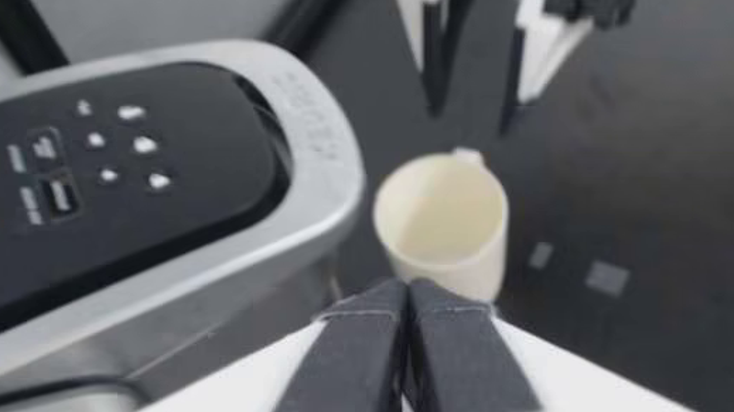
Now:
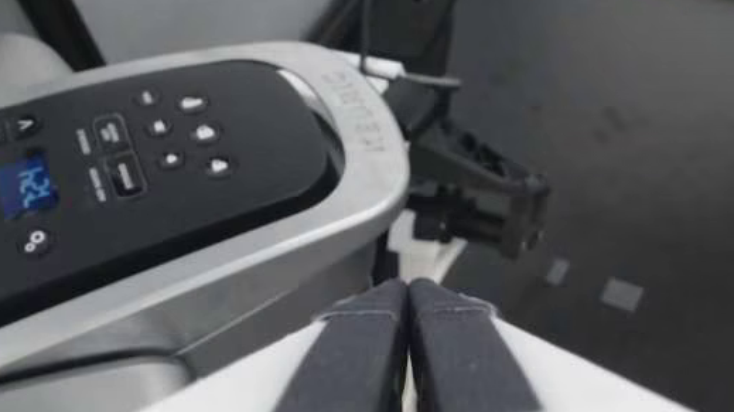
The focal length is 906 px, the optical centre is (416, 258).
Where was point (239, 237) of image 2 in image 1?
[183, 257]
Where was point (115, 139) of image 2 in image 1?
[49, 155]
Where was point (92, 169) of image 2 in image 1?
[25, 188]
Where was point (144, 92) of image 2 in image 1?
[81, 102]
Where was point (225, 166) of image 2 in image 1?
[166, 181]
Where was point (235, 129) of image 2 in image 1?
[176, 140]
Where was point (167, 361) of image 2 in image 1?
[115, 388]
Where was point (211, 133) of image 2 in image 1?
[151, 146]
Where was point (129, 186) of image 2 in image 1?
[63, 206]
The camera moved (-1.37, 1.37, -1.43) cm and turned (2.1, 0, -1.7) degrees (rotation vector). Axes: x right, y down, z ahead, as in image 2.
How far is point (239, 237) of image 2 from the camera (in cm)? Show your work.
Match in image 1: (183, 257)
Lens distortion: small
Without the rotation = (183, 257) rotated by (-2.1, 0, 1.7) degrees = (183, 283)
Shift in x = 183 − 239 = -56 px
Pixels from centre = 183 − 416 = -233 px
Depth = (focal length × move right − pixels from centre × move ahead) ÷ shift = (906 × (-1.37) − (-233) × (-1.43)) ÷ (-56) = (-1241.22 − 333.19) ÷ (-56) = -1574.41 ÷ (-56) = 28.1 cm
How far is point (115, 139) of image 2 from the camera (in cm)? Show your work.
Match in image 1: (49, 155)
Lens distortion: small
Without the rotation = (49, 155) rotated by (-2.1, 0, 1.7) degrees = (53, 178)
Shift in x = 53 − 115 = -62 px
Pixels from centre = 53 − 416 = -363 px
Depth = (focal length × move right − pixels from centre × move ahead) ÷ shift = (906 × (-1.37) − (-363) × (-1.43)) ÷ (-62) = (-1241.22 − 519.09) ÷ (-62) = -1760.31 ÷ (-62) = 28.4 cm
